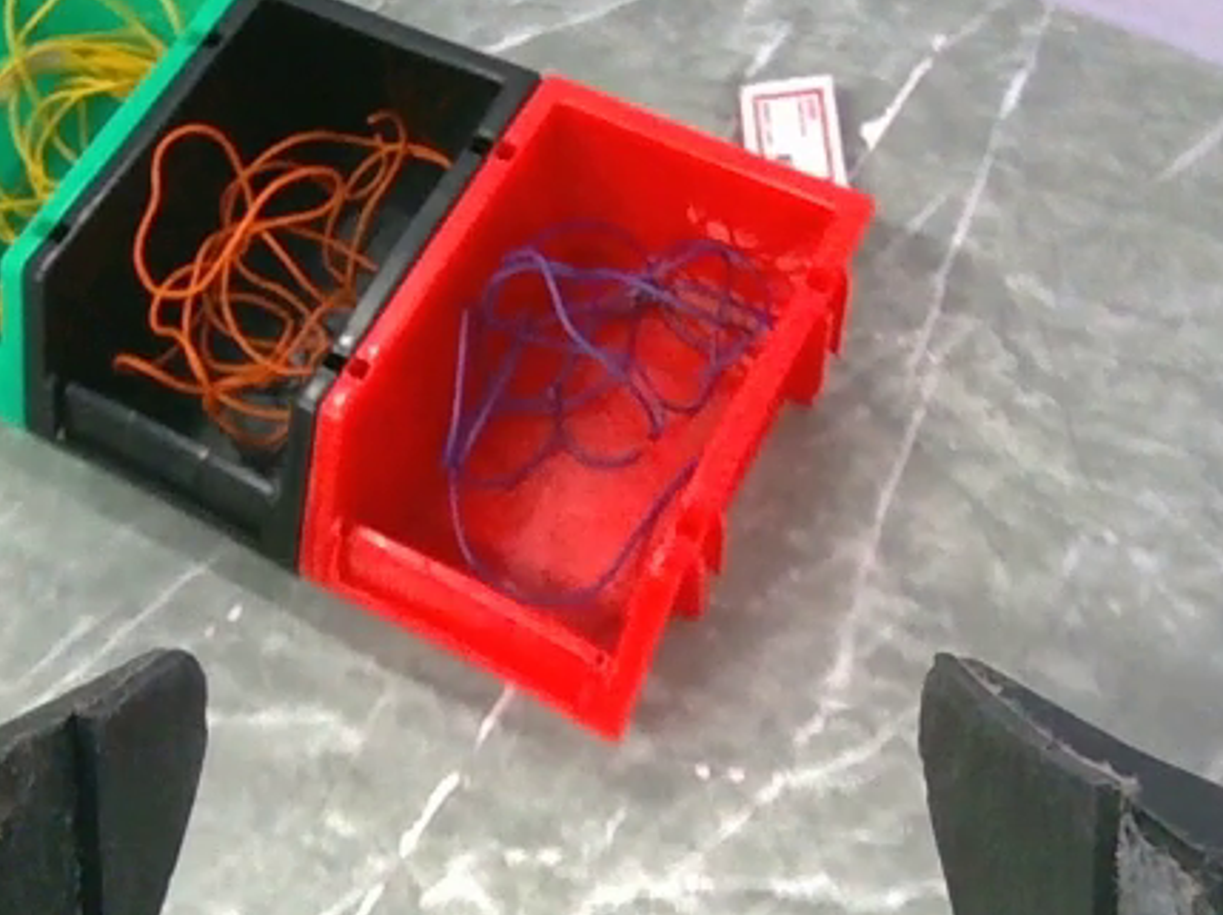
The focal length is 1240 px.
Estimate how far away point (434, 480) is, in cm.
43.9
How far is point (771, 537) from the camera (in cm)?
42.7
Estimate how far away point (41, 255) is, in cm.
40.6
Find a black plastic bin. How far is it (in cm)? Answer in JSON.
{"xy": [303, 64], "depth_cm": 45.7}
